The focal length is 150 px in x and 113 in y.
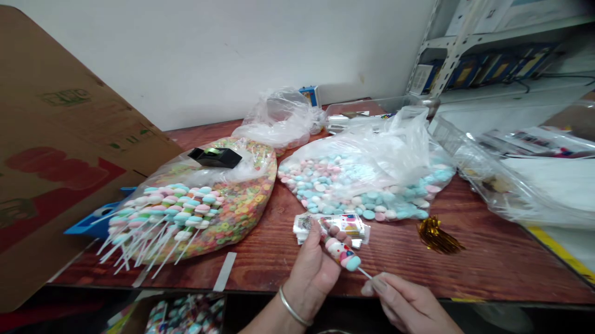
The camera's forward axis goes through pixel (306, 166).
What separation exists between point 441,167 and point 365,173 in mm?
217

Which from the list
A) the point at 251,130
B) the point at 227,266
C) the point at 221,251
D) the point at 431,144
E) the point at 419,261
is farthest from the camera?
the point at 251,130

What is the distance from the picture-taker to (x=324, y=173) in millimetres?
433

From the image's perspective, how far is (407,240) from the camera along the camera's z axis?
1.022ft

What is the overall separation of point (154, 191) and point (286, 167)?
35.7 cm

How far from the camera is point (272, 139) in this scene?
49.1 centimetres

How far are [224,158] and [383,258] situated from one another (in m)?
0.494

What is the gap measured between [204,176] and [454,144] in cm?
76.7

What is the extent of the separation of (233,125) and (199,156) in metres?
0.756

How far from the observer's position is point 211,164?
481 millimetres

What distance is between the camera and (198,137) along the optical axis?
1.035 m

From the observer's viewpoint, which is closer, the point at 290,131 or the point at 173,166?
the point at 290,131

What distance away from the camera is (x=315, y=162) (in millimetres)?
481

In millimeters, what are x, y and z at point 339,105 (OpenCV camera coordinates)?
(183, -449, 817)

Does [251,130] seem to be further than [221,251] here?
Yes

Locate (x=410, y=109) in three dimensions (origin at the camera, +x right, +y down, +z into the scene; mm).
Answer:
(301, -220, 426)

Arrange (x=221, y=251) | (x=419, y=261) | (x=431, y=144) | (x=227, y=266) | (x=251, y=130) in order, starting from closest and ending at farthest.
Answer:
(x=419, y=261)
(x=227, y=266)
(x=221, y=251)
(x=431, y=144)
(x=251, y=130)

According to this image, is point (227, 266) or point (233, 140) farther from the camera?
point (233, 140)

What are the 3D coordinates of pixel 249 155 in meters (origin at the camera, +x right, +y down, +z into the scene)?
(-0.194, -0.047, 0.500)

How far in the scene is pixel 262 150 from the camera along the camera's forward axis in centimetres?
52.4

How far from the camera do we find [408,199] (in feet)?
1.151

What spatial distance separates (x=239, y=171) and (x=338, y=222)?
12.16 inches

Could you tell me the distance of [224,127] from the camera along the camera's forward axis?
3.557ft
